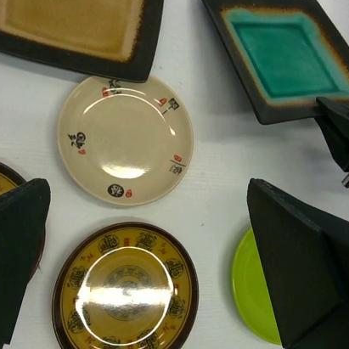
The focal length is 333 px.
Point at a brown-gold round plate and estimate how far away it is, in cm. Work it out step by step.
Pixel: (125, 289)
Edge pixels: (55, 285), (198, 285)
Size in the image = 198 - 55 = 143 px
Real size ≈ 14.8 cm
Distance = focal length · real size / size in the image = 333 · 14.8 / 143 = 34.5 cm
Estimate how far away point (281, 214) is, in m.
0.108
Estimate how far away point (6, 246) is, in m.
0.109
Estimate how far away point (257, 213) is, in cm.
13.6
